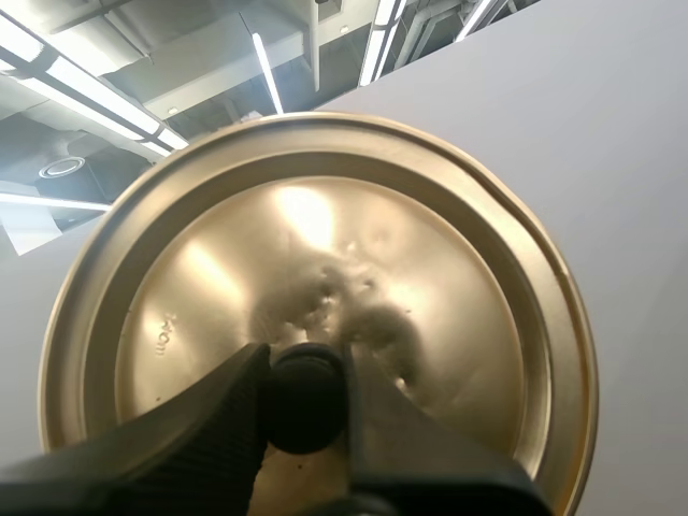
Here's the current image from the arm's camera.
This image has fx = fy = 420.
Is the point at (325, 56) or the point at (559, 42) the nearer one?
the point at (559, 42)
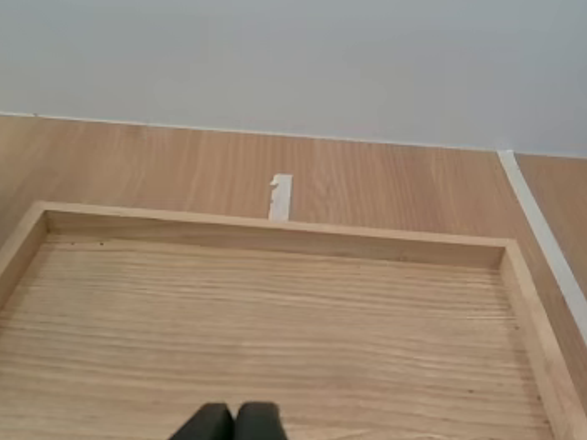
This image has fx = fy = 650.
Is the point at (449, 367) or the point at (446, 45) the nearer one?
the point at (449, 367)
